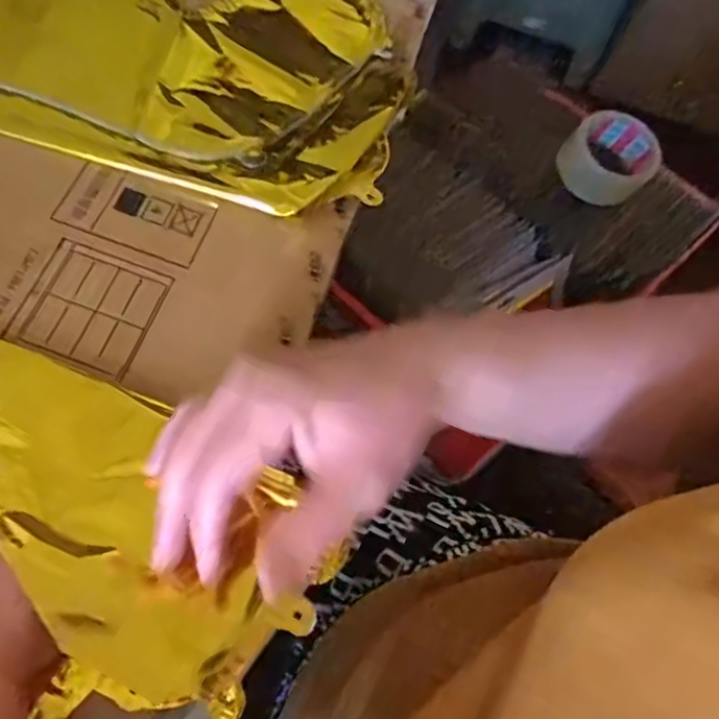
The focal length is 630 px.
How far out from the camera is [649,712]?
0.179 meters

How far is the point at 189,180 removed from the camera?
393 millimetres

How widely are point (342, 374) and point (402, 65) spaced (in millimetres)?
338

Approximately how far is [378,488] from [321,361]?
5.5 centimetres

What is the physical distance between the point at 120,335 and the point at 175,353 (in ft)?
0.110

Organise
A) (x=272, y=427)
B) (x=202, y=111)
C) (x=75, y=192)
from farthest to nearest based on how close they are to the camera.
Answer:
(x=202, y=111) → (x=75, y=192) → (x=272, y=427)

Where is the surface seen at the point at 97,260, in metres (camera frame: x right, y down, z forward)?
(-0.158, -0.059, 0.359)

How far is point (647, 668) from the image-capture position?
7.31 inches

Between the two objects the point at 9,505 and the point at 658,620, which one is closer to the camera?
the point at 658,620

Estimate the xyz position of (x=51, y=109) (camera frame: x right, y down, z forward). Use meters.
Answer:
(-0.204, -0.165, 0.394)

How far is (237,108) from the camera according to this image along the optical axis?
1.393ft

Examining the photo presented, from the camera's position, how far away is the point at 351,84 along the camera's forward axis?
468 mm

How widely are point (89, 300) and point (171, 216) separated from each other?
0.076 m

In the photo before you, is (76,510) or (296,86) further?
(296,86)

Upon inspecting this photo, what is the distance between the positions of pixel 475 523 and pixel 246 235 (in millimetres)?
292

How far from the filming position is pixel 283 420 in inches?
8.98

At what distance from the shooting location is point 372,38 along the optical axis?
48.4 centimetres

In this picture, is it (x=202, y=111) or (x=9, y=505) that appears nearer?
(x=9, y=505)

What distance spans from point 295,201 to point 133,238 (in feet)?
0.339

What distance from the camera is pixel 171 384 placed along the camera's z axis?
0.326 meters

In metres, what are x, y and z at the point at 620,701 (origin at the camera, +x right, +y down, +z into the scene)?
(0.069, 0.095, 0.186)

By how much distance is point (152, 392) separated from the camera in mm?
320

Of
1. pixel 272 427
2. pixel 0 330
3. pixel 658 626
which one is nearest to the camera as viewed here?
pixel 658 626
